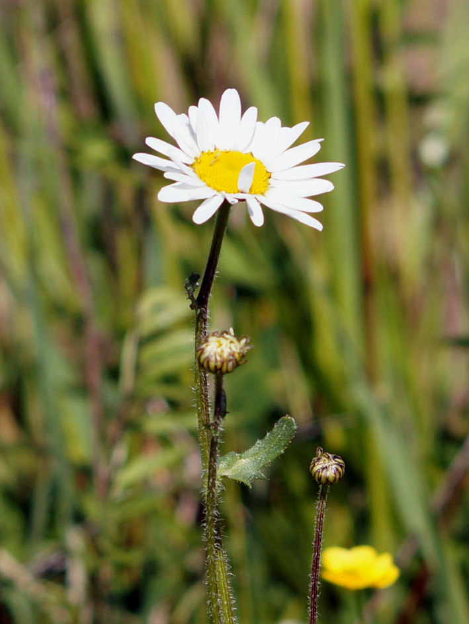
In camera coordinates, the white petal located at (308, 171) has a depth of 21 cm.
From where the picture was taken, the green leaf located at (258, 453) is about 20 cm away.
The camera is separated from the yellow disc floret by 20 cm.
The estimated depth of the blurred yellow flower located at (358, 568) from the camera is 28 cm.
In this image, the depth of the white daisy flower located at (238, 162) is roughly 21 cm.
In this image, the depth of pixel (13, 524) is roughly 37 cm.
